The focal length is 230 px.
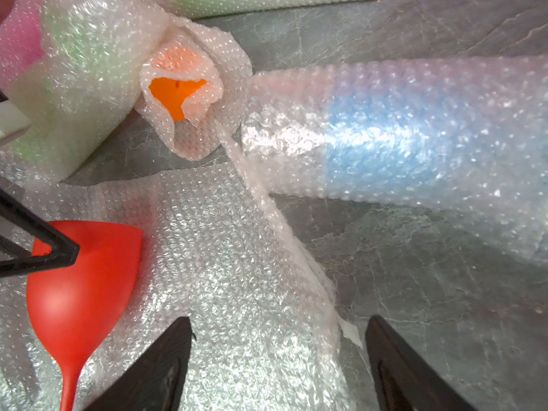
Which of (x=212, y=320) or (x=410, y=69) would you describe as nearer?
(x=410, y=69)

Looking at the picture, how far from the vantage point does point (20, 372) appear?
0.26 meters

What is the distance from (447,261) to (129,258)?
0.28 metres

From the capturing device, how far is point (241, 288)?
0.705 feet

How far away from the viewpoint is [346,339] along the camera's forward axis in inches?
7.20

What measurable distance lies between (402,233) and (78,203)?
389mm

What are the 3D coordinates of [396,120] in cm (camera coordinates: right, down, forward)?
(7.1, -4.6, 13.2)

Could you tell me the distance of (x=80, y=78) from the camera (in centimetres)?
20.7

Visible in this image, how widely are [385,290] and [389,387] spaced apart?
11.3 cm

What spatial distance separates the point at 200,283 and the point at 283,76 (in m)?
0.18

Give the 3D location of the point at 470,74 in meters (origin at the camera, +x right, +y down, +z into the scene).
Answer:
(0.108, -0.067, 0.125)

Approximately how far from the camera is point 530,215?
0.464ft

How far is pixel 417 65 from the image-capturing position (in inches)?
5.42

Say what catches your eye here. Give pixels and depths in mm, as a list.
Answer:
- bubble wrap sleeve [394,142]: 134 mm

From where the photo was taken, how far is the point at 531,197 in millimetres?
136

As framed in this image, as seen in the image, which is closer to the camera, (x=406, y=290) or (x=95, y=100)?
(x=406, y=290)

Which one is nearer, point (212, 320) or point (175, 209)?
point (212, 320)

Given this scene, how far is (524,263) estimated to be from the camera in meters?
0.16
